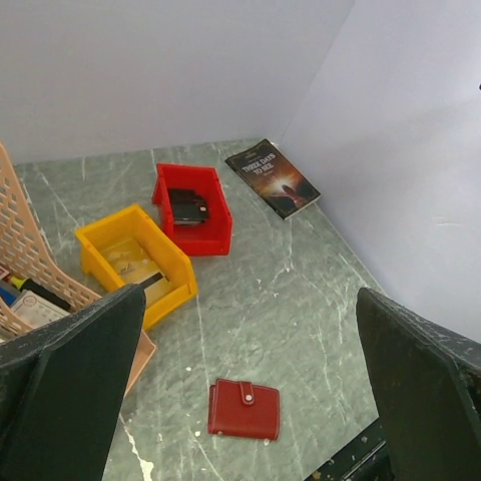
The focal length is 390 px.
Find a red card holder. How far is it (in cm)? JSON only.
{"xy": [244, 408], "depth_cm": 59.0}
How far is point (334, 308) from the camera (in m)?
0.795
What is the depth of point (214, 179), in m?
0.785
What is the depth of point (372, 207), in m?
0.896
